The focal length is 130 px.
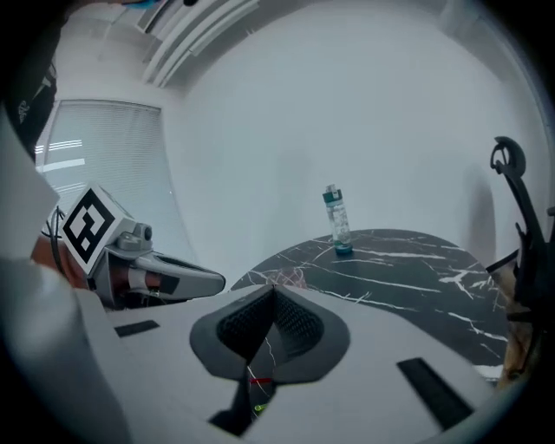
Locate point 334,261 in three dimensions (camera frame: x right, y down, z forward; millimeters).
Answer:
(204, 149, 443)

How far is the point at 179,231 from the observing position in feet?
3.271

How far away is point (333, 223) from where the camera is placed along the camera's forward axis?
0.470m

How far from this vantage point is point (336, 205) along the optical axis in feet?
1.444

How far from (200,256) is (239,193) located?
2.575ft

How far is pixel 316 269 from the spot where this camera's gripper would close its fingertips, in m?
0.376

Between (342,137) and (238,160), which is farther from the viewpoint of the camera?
(238,160)

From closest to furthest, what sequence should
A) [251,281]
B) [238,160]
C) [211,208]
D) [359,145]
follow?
[251,281], [359,145], [238,160], [211,208]

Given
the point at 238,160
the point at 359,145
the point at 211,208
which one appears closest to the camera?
the point at 359,145

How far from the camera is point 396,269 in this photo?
276 millimetres

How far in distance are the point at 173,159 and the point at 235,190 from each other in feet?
2.544

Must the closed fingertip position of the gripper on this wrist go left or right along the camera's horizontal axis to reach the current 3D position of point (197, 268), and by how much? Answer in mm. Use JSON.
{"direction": "left", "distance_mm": 99}

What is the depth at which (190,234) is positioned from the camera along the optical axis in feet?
3.693

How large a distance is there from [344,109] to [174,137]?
60.57 inches

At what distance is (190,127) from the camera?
1.012 meters

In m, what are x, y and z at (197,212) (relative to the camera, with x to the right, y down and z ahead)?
(-0.758, -0.072, 1.117)

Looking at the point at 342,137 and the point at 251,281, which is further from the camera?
the point at 342,137

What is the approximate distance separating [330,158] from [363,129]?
0.264m

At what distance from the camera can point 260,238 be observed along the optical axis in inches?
36.93

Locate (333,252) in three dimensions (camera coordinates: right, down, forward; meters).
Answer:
(0.226, 0.132, 0.504)

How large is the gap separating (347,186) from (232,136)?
0.891 metres

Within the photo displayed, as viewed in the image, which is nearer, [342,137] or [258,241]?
[342,137]

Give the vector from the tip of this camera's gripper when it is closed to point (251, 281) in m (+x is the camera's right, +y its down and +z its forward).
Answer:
(-0.098, 0.185, 0.373)

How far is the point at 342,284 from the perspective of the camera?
0.315 metres

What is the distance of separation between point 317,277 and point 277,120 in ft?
3.023

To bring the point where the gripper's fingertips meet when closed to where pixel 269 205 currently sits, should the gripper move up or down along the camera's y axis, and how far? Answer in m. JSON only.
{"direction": "up", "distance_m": 0.157}

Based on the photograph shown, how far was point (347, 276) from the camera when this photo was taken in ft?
1.119
